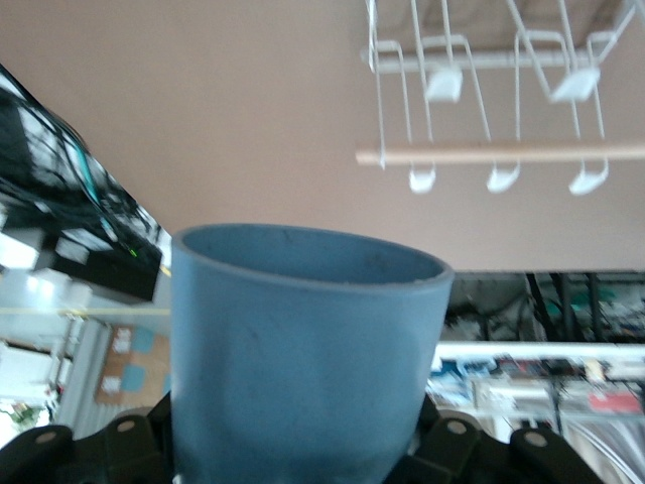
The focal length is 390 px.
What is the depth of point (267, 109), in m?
0.476
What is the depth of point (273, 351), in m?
0.080
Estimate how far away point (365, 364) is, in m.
0.083
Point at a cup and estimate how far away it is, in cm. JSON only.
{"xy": [302, 353], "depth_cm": 8.0}
